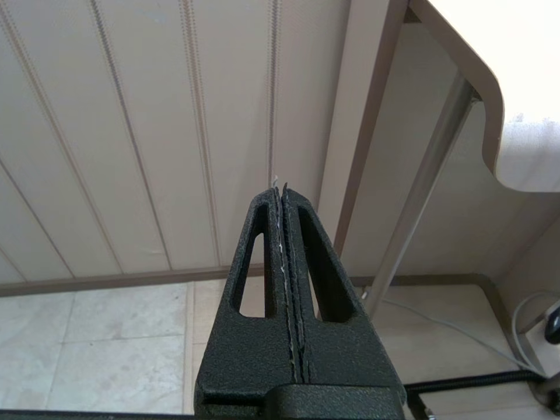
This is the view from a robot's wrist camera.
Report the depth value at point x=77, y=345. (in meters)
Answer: ~0.879 m
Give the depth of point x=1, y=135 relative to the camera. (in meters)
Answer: ~0.651 m
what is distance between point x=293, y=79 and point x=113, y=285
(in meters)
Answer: ~0.744 m
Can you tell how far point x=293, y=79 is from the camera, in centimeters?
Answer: ~62.4 cm
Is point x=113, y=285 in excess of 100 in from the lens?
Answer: no
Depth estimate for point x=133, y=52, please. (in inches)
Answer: ~22.2 in
